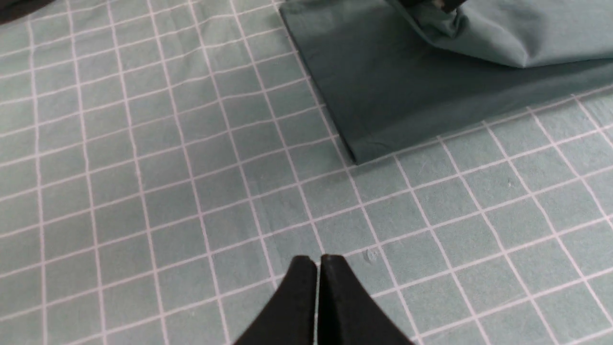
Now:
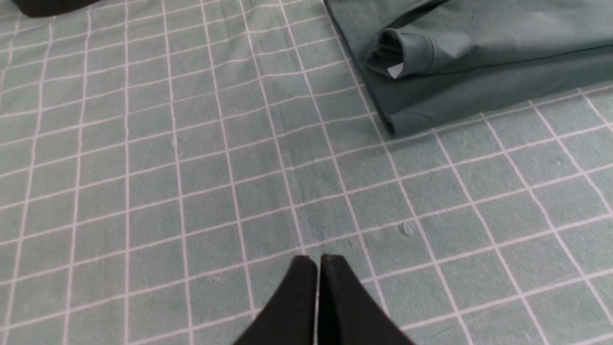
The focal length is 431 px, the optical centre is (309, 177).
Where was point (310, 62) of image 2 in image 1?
[269, 80]
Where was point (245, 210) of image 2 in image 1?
[215, 242]
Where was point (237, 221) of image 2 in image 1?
[208, 254]
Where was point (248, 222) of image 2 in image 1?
[218, 254]
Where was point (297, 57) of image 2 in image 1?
[256, 75]
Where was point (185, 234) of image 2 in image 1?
[156, 269]
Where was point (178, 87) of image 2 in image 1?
[135, 110]
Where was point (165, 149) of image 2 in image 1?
[128, 179]
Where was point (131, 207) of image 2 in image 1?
[99, 242]
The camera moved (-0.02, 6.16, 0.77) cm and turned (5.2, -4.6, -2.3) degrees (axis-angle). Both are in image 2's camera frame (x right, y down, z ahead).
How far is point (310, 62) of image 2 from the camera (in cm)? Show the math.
In image 1: (269, 80)
Lens distortion: small
Without the rotation = (269, 80) rotated by (-5.2, 4.6, 2.3) degrees = (307, 120)
Parallax in y = 120 - 62 = 58 px
Pixels from centre = 120 - 177 = -57 px
Depth = (focal length × move down - pixels from centre × move ahead) / parallax = (431 × 6.16 - (-57) × 0.77) / 58 = (2654.96 - (-43.89)) / 58 = 2698.85 / 58 = 46.5 cm
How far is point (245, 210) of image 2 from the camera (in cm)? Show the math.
In image 1: (215, 242)
Lens distortion: small
Without the rotation = (215, 242) rotated by (-5.2, 4.6, 2.3) degrees = (246, 278)
Parallax in y = 278 - 210 = 68 px
Pixels from centre = 278 - 177 = 101 px
Depth = (focal length × move down - pixels from centre × move ahead) / parallax = (431 × 6.16 - 101 × 0.77) / 68 = (2654.96 - 77.77) / 68 = 2577.19 / 68 = 37.9 cm
